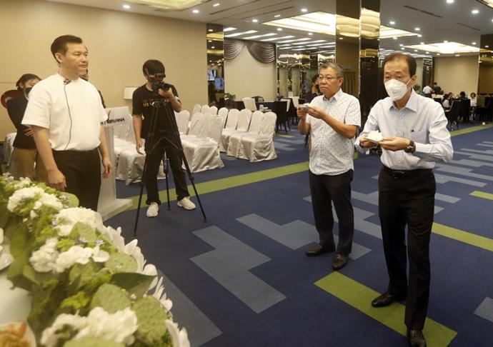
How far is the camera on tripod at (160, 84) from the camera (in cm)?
355.6
